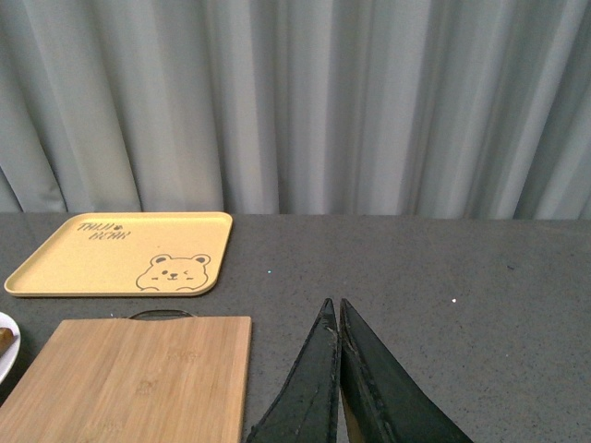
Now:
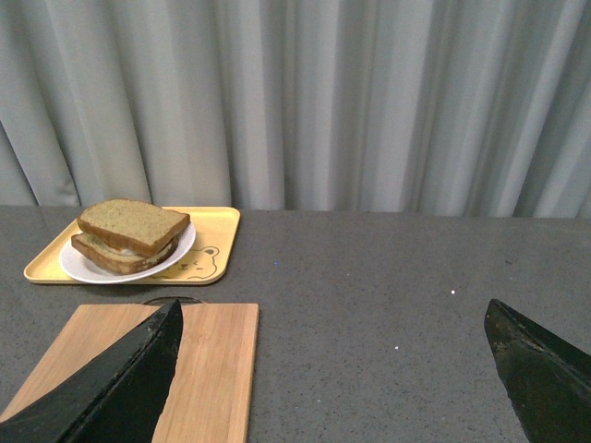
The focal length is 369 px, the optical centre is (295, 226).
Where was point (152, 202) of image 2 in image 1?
[141, 207]
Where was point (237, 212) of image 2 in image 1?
[229, 217]
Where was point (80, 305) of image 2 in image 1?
[63, 321]
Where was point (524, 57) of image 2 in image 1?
[525, 54]
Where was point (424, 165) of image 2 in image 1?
[422, 166]
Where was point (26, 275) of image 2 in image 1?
[6, 288]
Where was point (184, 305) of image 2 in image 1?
[173, 319]
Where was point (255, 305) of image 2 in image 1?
[247, 319]
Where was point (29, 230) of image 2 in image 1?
[12, 238]
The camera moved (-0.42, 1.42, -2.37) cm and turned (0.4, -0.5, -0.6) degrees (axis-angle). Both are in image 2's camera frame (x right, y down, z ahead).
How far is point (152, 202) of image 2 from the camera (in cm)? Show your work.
Same point in image 1: (141, 207)
Lens distortion: small
Corrected for the turn = (141, 207) rotated by (-0.4, 0.5, 0.6) degrees = (145, 208)
Shift in x = 145 − 152 = -7 px, too small to triangulate
Depth by eye ≈ 78.0 cm
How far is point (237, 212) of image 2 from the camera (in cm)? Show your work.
Same point in image 1: (229, 217)
Lens distortion: small
Corrected for the turn = (229, 217) rotated by (-0.4, 0.5, 0.6) degrees = (232, 219)
Shift in y = 219 − 212 = 7 px, too small to triangulate
Depth by eye ≈ 72.5 cm
